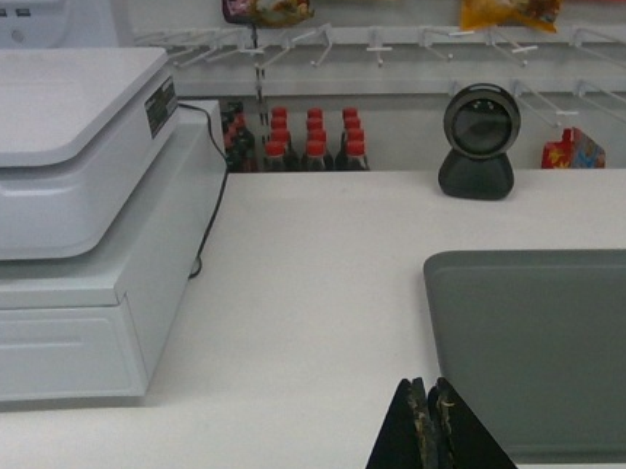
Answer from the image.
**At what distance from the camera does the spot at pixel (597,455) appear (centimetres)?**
about 37.2 centimetres

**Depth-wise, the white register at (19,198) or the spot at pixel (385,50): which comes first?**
the white register at (19,198)

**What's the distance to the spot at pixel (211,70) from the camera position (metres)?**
about 1.211 metres

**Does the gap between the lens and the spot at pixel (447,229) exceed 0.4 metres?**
yes

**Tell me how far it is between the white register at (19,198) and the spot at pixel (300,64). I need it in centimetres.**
about 90.1 centimetres

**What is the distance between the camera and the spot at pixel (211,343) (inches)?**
about 19.8 inches

